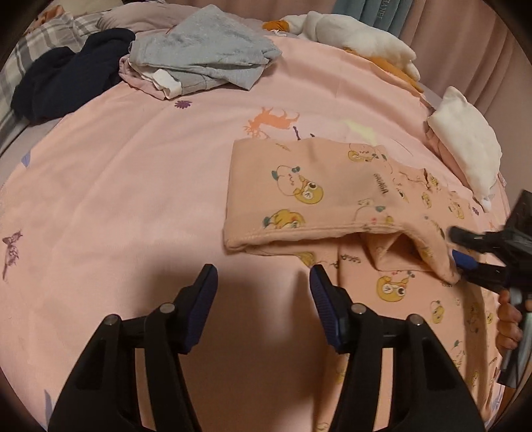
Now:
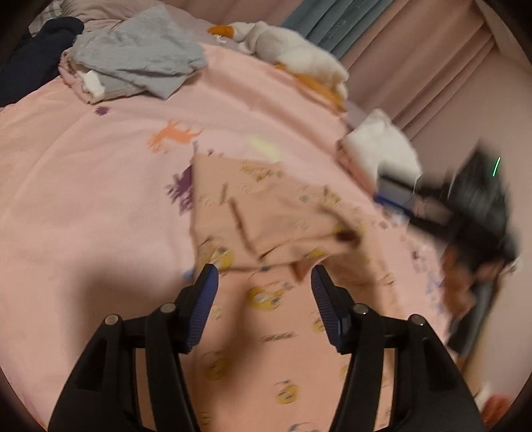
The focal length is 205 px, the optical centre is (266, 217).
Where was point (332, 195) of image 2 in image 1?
[431, 178]
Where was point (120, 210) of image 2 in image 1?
[228, 197]
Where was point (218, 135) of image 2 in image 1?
[316, 119]
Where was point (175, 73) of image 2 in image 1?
[251, 65]
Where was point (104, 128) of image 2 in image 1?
[191, 118]
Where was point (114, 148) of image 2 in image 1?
[207, 136]
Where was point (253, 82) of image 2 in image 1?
[331, 68]
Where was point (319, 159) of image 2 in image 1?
[411, 142]
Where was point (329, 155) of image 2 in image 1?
[418, 137]
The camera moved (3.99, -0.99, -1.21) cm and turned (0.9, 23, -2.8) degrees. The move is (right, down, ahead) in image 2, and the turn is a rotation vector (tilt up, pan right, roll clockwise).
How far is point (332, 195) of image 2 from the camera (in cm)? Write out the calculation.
In image 1: (431, 178)
Lens distortion: too large to triangulate
Depth ≈ 35.6 cm
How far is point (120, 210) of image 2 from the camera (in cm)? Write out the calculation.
In image 1: (228, 197)
Lens distortion: too large to triangulate
Depth ≈ 14.5 cm
